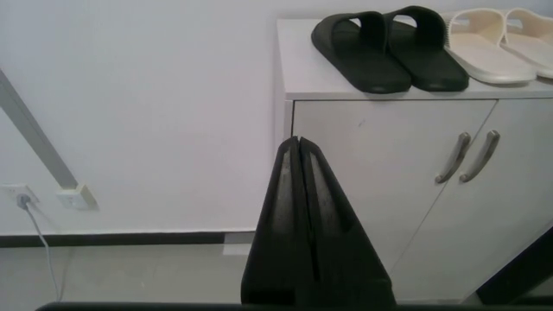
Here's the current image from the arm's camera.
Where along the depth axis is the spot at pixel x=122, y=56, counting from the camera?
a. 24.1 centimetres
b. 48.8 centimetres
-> b.
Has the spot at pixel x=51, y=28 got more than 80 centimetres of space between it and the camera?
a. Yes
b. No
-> b.
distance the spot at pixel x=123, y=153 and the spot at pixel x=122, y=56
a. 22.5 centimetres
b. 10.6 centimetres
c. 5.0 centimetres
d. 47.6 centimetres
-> a.
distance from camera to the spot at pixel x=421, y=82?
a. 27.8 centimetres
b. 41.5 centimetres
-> a.
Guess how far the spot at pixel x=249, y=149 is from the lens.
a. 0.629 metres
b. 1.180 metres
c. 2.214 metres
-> a.
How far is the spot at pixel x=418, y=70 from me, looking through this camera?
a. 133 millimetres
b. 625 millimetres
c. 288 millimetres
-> c.
